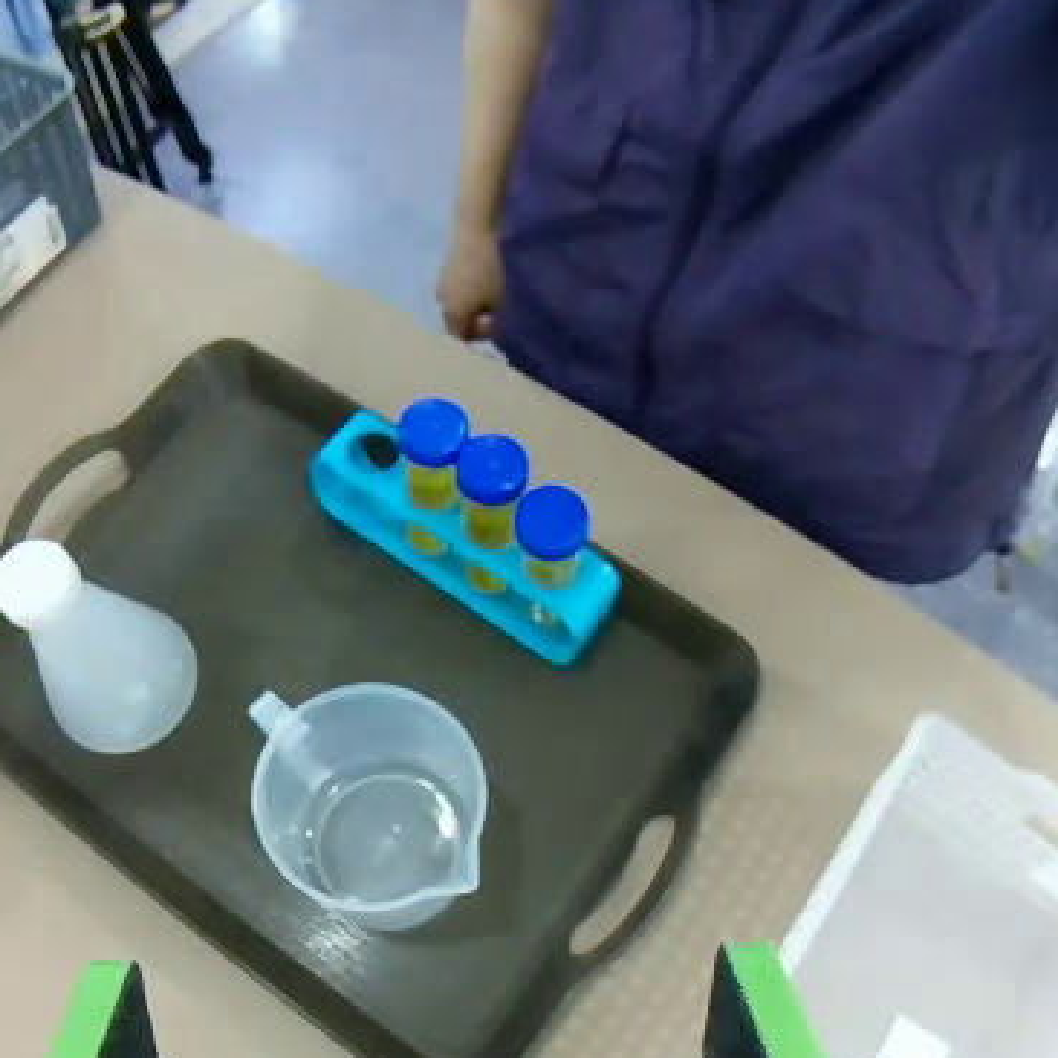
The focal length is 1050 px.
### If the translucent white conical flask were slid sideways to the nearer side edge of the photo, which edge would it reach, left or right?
Left.

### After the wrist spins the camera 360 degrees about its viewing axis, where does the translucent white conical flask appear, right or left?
Left.

